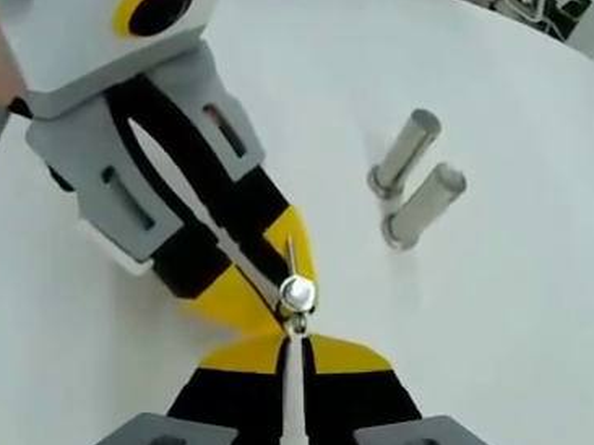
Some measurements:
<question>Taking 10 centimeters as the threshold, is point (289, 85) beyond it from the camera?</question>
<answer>Yes.</answer>
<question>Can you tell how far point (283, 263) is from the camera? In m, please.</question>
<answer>About 0.140 meters.</answer>
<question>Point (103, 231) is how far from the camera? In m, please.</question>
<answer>About 0.101 meters.</answer>
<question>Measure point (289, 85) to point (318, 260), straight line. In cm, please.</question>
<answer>About 14.8 centimeters.</answer>
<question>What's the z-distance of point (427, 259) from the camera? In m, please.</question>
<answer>About 0.212 meters.</answer>
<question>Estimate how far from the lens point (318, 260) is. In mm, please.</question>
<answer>About 198 millimeters.</answer>
